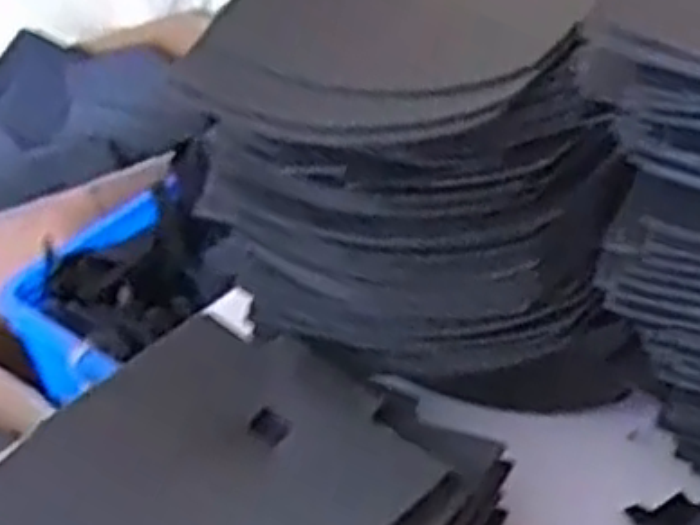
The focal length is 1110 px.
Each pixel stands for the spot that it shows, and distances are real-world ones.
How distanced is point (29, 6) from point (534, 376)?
1183mm

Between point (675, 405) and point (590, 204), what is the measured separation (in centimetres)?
12.2

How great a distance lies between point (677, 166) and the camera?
0.518 metres

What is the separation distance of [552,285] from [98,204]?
2.894 feet

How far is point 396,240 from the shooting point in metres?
0.655

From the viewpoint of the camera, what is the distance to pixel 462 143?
0.605 metres

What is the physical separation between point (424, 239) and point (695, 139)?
7.58 inches

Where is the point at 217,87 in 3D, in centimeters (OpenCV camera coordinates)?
(-6.9, -9.2, 59.6)

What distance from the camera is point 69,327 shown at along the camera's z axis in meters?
1.117

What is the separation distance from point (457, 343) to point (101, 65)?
1.081 metres

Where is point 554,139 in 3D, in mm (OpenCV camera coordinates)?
(111, -67, 593)

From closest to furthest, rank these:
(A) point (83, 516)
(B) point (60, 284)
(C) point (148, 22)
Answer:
(A) point (83, 516) < (B) point (60, 284) < (C) point (148, 22)

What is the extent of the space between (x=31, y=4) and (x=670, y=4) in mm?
1221

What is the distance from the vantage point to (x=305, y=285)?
2.251 feet

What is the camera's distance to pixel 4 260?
52.56 inches

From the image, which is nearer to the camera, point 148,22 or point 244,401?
point 244,401

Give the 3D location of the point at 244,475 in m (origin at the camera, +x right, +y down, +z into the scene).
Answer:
(-0.060, 0.123, 0.653)

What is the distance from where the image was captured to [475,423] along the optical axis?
65.6cm

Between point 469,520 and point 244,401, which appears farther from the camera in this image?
point 244,401

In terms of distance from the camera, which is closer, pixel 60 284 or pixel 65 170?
pixel 60 284

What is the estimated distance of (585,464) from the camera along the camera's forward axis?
65.1 cm

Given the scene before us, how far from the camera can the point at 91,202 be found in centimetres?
138.2

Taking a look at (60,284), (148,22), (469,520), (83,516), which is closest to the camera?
(469,520)
